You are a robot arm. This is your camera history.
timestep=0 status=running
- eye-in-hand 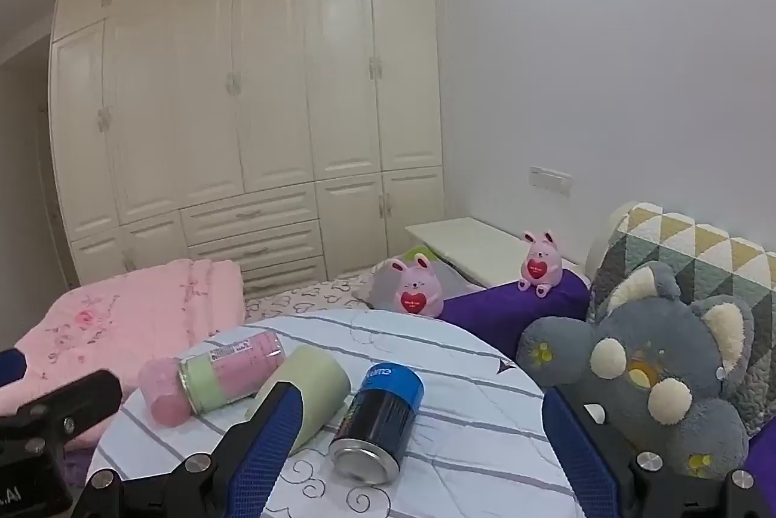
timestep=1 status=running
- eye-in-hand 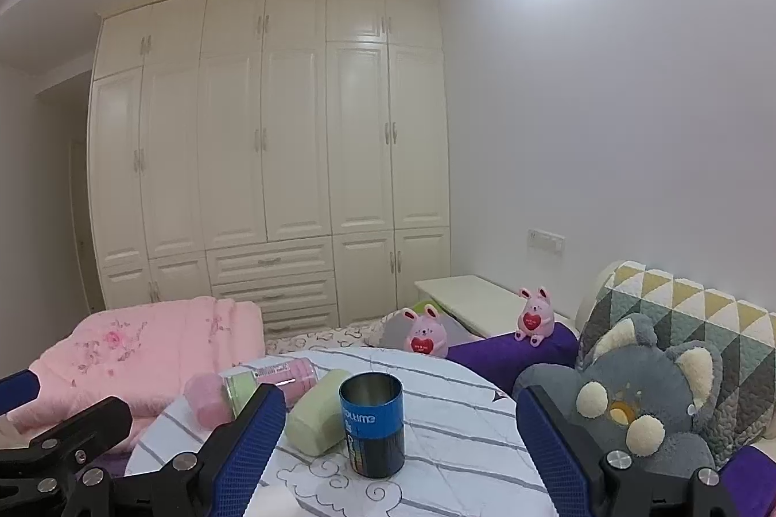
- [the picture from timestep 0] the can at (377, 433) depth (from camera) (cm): 29
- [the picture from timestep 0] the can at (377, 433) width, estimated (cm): 6
